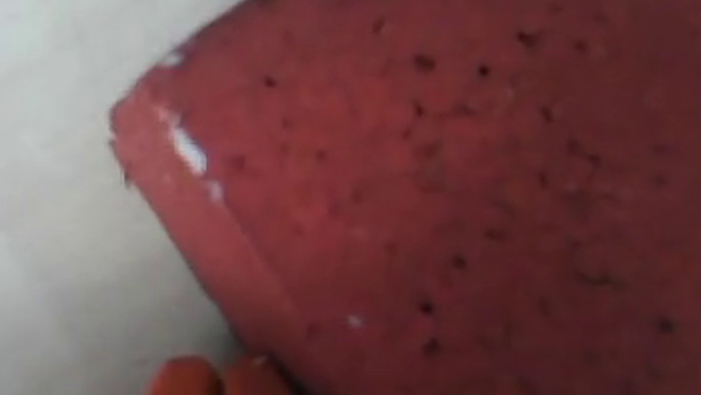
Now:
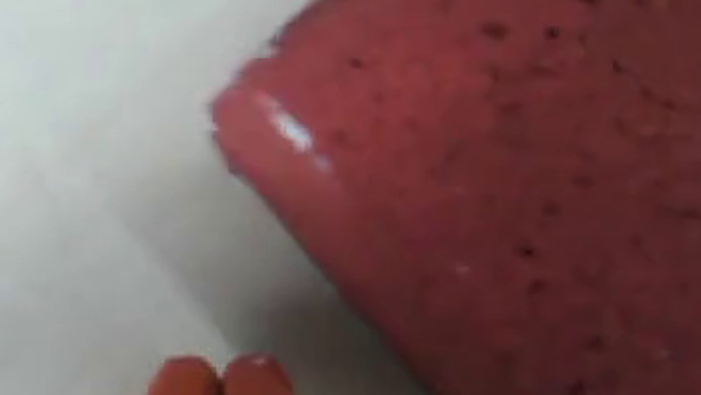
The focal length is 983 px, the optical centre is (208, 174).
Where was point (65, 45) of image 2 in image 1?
out of view
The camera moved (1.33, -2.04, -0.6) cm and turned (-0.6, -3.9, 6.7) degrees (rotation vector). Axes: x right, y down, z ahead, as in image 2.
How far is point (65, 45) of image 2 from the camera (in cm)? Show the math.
In image 1: out of view, so can't triangulate
Depth ~ 14.9 cm
